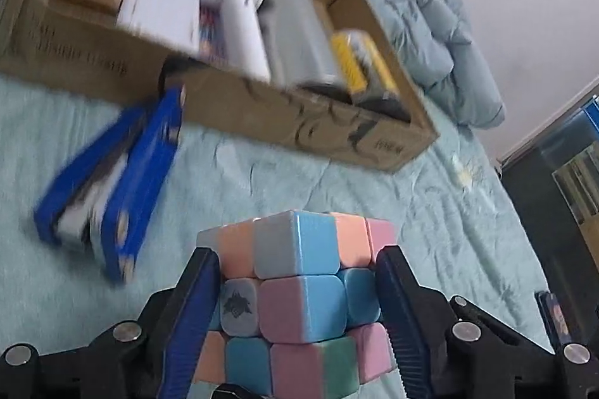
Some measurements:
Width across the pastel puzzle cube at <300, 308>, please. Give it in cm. 2.6cm
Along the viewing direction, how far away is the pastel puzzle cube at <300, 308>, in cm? 10.3cm
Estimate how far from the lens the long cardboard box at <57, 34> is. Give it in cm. 20.1cm
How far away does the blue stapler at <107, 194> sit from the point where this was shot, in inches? 7.4in
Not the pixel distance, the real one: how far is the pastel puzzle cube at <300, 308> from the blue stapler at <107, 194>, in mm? 134mm
